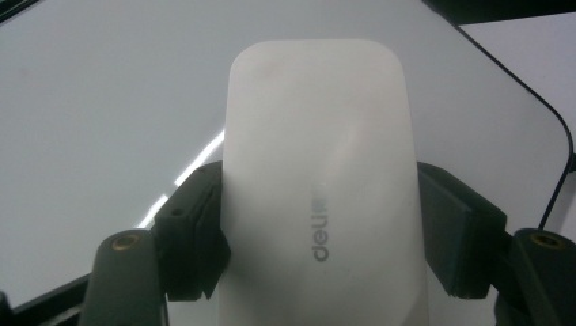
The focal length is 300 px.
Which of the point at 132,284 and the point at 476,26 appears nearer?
the point at 132,284

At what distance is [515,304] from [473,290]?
0.035 ft

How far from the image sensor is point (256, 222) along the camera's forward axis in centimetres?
8.6

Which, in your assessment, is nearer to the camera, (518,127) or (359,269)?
(359,269)

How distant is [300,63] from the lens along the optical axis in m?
0.102

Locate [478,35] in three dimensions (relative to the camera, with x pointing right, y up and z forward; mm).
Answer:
(247, 165, 378)

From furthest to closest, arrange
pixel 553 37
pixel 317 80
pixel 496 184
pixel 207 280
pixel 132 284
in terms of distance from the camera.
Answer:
pixel 553 37 > pixel 496 184 > pixel 317 80 > pixel 207 280 > pixel 132 284

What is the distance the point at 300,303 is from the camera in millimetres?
80

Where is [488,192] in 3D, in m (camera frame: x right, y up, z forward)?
(0.120, -0.017, 0.176)

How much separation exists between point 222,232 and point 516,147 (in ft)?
0.659

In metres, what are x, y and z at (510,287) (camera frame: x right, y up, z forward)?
(0.047, -0.026, 0.062)

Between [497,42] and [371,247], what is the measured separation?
0.394 metres

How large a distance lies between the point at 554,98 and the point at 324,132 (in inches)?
11.86

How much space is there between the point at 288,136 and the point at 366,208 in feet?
0.105

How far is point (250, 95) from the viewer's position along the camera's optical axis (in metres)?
0.098

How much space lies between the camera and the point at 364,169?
0.088m

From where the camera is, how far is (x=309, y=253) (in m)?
0.083

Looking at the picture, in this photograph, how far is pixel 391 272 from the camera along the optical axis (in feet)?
0.266

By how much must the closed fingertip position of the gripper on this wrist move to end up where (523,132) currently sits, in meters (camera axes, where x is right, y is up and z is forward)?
(0.148, 0.028, 0.082)

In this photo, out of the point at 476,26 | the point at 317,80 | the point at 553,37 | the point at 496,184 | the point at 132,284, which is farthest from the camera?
the point at 476,26

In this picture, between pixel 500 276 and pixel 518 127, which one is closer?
pixel 500 276

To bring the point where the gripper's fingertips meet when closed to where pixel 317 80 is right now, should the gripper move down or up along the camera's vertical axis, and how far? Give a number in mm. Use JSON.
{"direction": "up", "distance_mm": 35}

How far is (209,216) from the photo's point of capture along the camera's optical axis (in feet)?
0.256

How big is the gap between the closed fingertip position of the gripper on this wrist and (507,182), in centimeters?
14.4

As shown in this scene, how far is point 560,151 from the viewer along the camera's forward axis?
20.0 centimetres

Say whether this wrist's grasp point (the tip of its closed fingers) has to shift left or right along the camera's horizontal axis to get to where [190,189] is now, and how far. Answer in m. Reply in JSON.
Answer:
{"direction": "left", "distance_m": 0.036}
